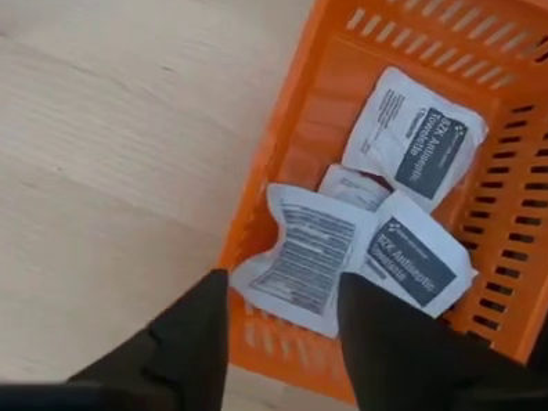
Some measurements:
> Pulling the white packet @ x=417, y=136 toward the side edge of the photo it's closest to: left or right?
Right
> If you push the white packet @ x=417, y=136 toward the centre of the photo, on which side of it are you, right or left?
Right
